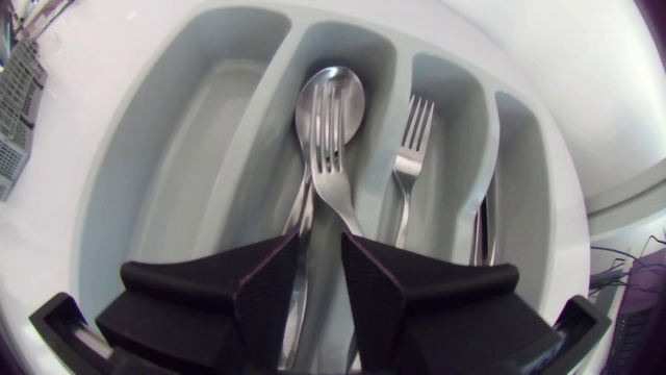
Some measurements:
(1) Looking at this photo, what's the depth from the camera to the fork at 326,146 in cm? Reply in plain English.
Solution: 13.7 cm, roughly.
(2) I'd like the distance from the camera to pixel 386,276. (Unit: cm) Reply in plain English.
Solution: Depth: 5.8 cm.
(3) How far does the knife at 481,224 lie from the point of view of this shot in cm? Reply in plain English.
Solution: About 14.5 cm from the camera.
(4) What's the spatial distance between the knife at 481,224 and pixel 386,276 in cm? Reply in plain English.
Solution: approx 13.2 cm
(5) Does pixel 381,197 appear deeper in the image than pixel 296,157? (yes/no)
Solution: No
